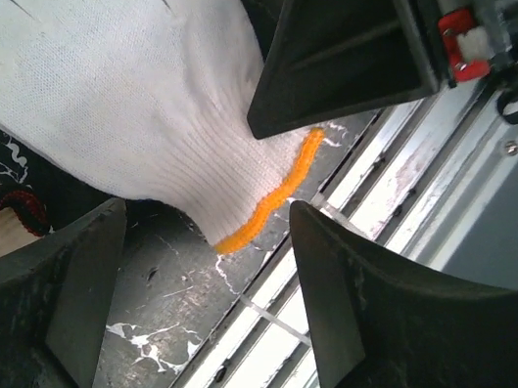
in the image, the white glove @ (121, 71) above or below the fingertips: above
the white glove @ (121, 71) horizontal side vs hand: left
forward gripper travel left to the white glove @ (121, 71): 7.3 cm
